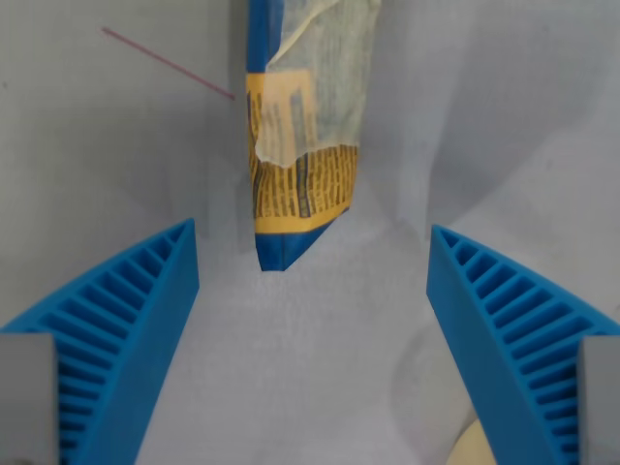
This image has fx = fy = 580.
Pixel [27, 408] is 128 millimeters above the table.
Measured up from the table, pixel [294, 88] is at 52 millimeters.
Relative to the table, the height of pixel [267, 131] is 55 millimeters.
